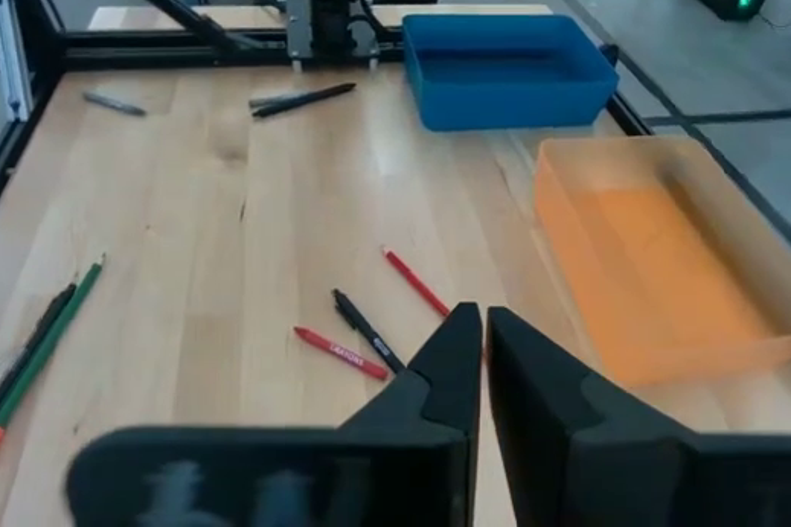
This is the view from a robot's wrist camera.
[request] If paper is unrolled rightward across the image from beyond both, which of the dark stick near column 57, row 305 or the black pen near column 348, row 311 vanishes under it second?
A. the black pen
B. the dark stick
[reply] A
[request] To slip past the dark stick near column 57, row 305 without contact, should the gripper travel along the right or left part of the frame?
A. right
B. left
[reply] A
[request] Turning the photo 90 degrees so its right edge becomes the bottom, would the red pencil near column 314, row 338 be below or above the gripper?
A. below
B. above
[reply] B
